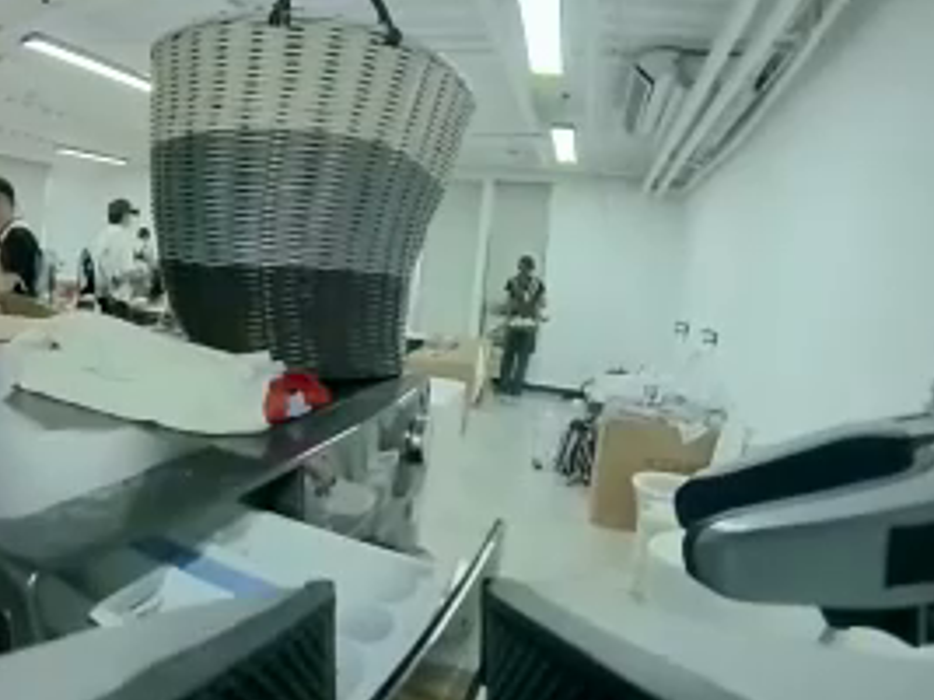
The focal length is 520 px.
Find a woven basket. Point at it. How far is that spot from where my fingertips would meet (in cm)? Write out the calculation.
Where the fingertips would meet: at (437, 563), depth ~ 11.0 cm
Woven basket: at (306, 141), depth ~ 55.0 cm
Forward = object depth - fingertip depth = 55.0 - 11.0 = 44.0 cm
Right of the fingertips ~ -11.1 cm
Down from the fingertips ~ -25.0 cm
Distance = sqrt(forward**2 + right**2 + down**2) = sqrt(44.0**2 + (-11.1)**2 + (-25.0)**2) = 51.8 cm
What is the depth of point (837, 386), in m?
1.647
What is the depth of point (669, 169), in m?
3.915
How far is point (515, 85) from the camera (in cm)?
331.2
